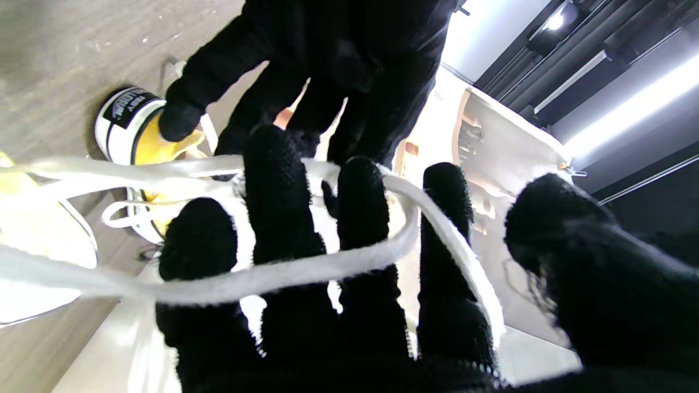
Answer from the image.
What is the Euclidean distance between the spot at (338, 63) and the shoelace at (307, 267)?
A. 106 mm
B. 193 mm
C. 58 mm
A
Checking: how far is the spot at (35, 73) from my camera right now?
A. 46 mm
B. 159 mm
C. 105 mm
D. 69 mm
B
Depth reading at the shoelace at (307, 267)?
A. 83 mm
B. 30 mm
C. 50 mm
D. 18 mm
A
